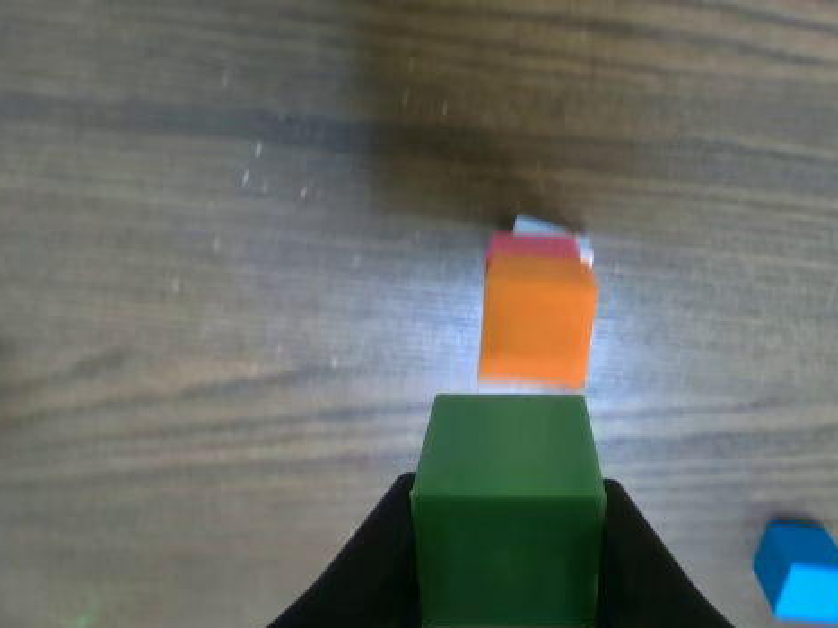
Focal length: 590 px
If pixel rows were numbered from the bottom of the photo upward, which of the green cube at (508, 494) or the orange cube at (537, 322) would sit on a lower-numbered row?
the green cube

A scanner reads this picture one horizontal line at a time, beginning with the bottom line. Which of the orange cube at (537, 322) or the green cube at (508, 494) does it reach first?
the green cube

If the true camera distance of the orange cube at (537, 322) were mistakenly recorded as the distance of the green cube at (508, 494), would the recorded value for the green cube at (508, 494) be too high or too low?
too high

